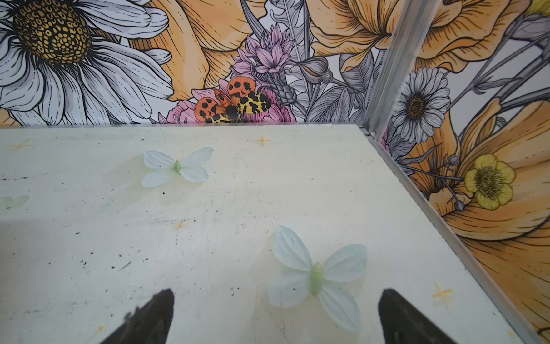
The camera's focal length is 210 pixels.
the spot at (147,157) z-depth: 33.1 centimeters
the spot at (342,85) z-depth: 44.7 centimeters
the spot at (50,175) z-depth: 29.6 centimeters
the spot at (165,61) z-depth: 37.4 centimeters
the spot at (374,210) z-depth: 27.6 centimeters
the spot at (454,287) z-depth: 20.8 centimeters
